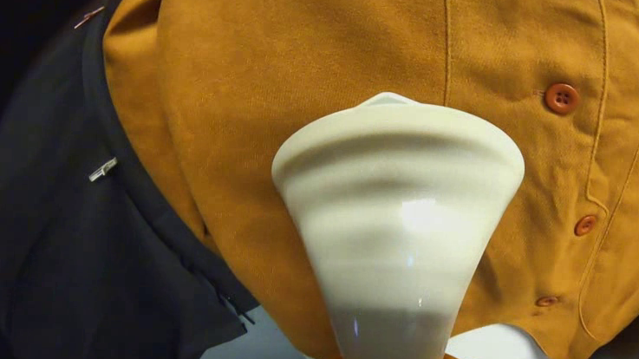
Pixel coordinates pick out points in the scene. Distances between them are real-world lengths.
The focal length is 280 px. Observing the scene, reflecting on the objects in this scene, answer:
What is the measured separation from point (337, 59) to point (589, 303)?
22.9cm

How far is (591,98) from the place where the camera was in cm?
7.6

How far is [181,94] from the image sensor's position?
127 millimetres

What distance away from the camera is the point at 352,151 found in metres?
0.098

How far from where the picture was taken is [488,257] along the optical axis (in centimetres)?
12.4

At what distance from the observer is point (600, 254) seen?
0.324 feet

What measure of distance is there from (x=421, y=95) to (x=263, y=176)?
3.23 inches

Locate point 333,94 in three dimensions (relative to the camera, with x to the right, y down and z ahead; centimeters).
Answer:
(0.4, -3.9, 11.1)

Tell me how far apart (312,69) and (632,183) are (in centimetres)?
17.1

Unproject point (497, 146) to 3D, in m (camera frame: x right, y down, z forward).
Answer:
(0.064, -0.017, 0.090)

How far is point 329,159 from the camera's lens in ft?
0.336

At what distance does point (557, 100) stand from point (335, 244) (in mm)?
113

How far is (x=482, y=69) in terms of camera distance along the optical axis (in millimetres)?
88

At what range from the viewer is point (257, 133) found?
0.127m

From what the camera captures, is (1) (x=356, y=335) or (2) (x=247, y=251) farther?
(2) (x=247, y=251)

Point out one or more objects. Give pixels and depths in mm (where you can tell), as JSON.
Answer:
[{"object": "garment steamer", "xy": [397, 206]}, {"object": "dark garment", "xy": [68, 259]}, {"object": "hanging shirt", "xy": [355, 42], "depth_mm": 96}]

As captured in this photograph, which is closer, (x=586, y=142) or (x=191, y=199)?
(x=586, y=142)

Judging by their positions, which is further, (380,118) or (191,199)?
(191,199)
